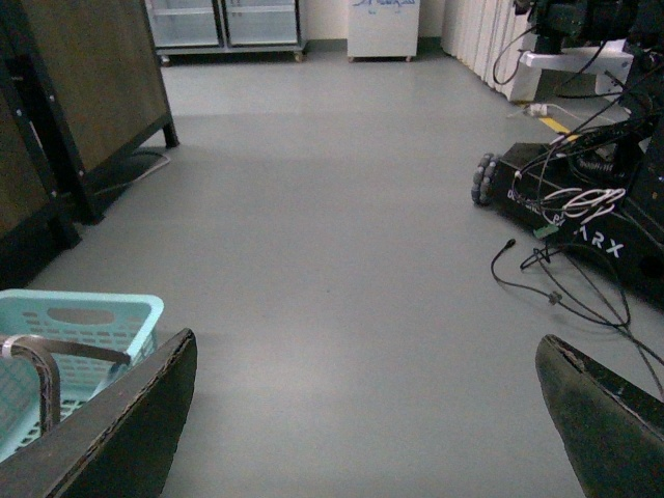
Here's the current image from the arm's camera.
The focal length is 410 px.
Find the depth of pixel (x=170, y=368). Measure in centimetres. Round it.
~8 centimetres

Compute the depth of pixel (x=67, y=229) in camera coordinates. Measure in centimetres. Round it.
~110 centimetres

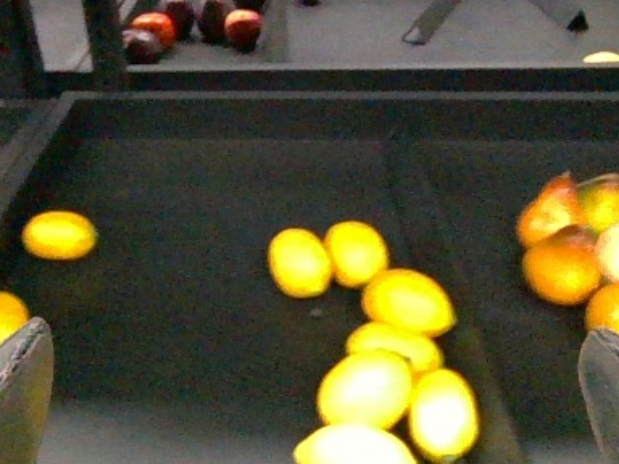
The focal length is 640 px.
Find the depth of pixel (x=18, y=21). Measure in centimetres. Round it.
~90 centimetres

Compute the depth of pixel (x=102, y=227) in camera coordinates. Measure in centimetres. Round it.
~79 centimetres

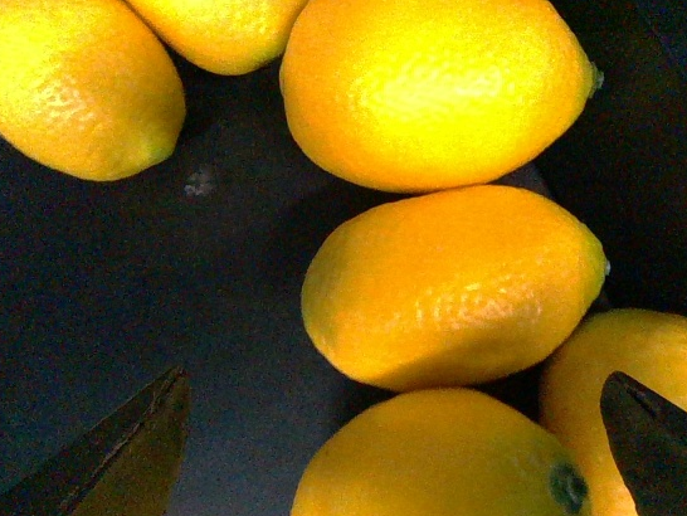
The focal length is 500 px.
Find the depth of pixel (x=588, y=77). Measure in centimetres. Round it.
~13 centimetres

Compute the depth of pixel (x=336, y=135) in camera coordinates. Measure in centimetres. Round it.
~13 centimetres

